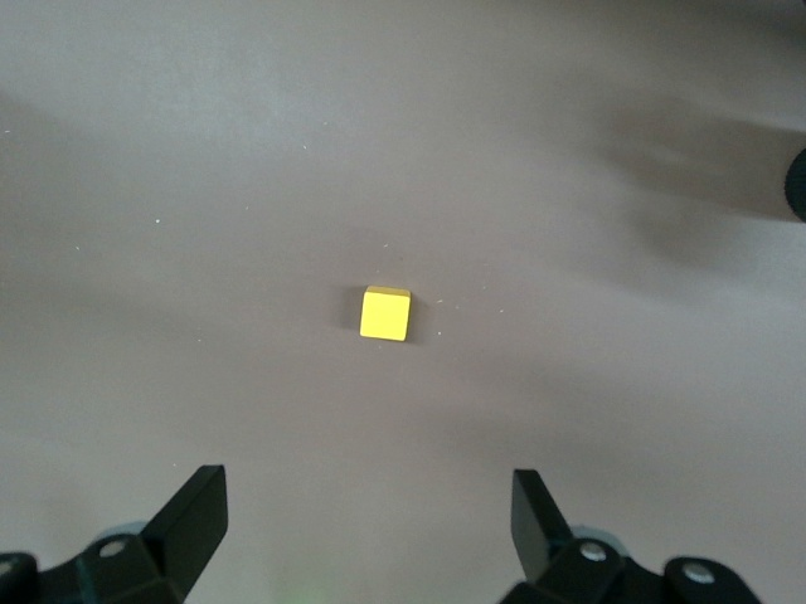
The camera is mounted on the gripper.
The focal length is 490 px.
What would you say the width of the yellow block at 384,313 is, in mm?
Approximately 49 mm.
